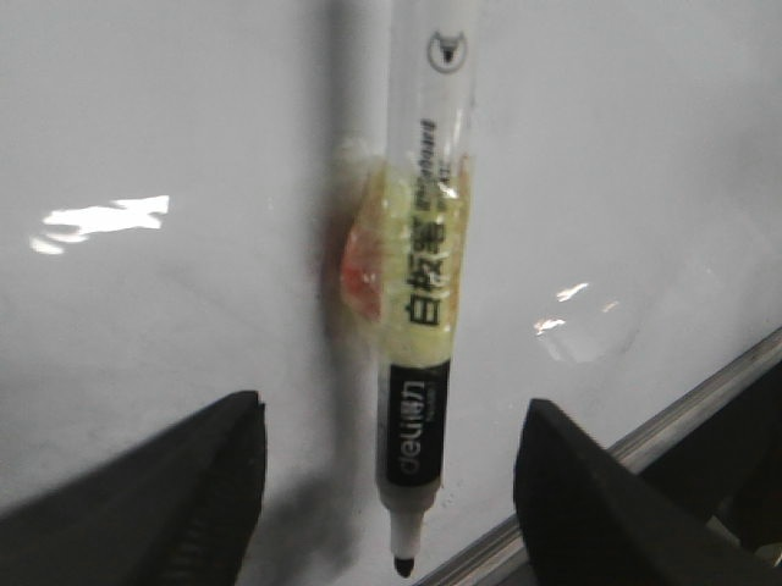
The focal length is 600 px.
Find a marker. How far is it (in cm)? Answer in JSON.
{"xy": [424, 202], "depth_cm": 10.0}
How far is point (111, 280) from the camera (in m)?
0.095
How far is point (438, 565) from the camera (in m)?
0.190
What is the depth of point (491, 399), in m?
0.186
